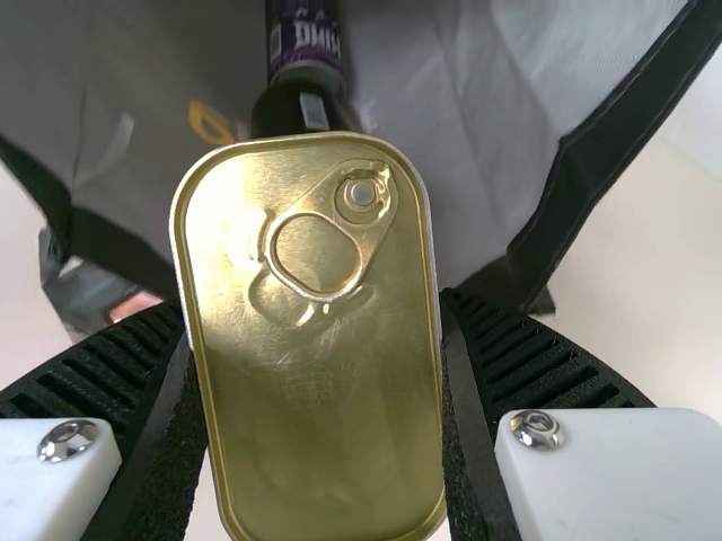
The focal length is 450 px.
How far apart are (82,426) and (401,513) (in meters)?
0.068

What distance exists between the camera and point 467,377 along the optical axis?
0.272ft

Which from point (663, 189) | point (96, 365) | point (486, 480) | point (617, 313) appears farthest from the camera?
point (663, 189)

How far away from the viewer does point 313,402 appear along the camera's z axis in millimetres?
96

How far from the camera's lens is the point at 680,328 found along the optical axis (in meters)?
0.295

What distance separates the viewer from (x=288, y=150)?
0.094m

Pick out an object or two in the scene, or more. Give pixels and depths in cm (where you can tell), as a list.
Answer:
- tin (328,395): 9.6 cm
- purple can (307,40)

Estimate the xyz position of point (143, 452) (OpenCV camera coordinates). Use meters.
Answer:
(-0.034, 0.028, 0.068)

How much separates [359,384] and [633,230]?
306 mm

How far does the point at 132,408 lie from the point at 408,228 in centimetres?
6.3

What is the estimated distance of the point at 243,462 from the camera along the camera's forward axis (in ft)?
0.314

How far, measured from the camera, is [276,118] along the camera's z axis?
259 millimetres

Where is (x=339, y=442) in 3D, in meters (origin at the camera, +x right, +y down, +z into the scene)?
(-0.005, 0.038, 0.097)

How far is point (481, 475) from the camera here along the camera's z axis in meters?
0.063

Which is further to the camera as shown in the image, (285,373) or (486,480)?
(285,373)

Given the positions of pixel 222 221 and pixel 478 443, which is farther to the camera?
pixel 222 221

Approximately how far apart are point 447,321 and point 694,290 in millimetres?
295

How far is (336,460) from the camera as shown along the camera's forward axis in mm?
97
